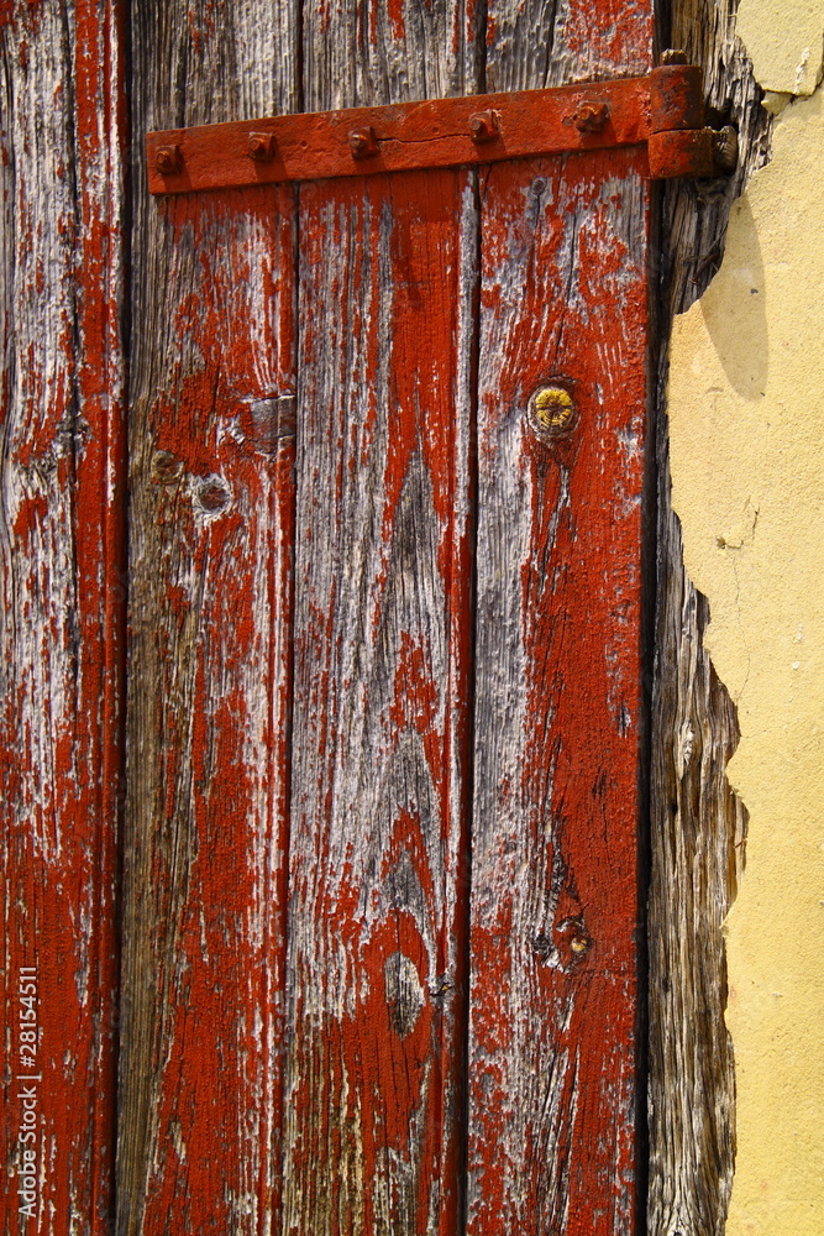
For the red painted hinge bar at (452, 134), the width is 3.7 cm.
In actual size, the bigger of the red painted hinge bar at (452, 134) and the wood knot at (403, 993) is the red painted hinge bar.
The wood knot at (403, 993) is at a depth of 86.3 cm.
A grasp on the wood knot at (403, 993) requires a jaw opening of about 2.1 cm.
